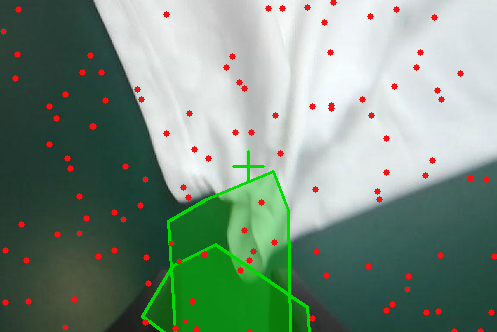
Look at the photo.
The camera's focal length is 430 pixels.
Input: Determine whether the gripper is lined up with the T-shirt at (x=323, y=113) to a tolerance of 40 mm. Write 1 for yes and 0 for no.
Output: 0
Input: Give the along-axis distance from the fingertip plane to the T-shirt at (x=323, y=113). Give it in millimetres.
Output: About 150 mm
